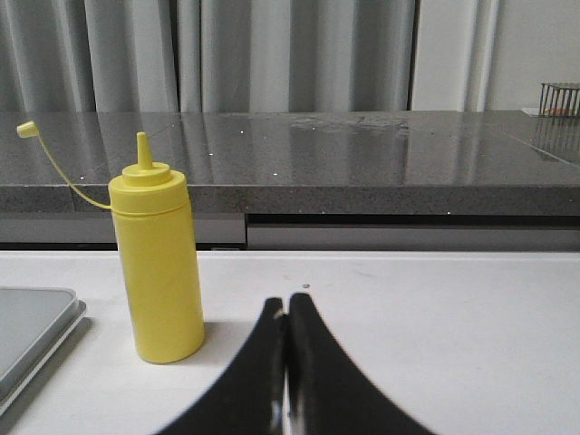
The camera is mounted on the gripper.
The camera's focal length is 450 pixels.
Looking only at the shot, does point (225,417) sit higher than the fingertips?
no

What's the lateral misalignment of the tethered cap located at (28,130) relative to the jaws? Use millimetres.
left by 183 mm

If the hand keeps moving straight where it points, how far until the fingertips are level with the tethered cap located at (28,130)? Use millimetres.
211 mm

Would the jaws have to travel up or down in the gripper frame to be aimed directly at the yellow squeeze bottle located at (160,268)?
down

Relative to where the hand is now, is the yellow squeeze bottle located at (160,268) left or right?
left

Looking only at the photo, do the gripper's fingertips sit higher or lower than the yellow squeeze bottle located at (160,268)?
lower

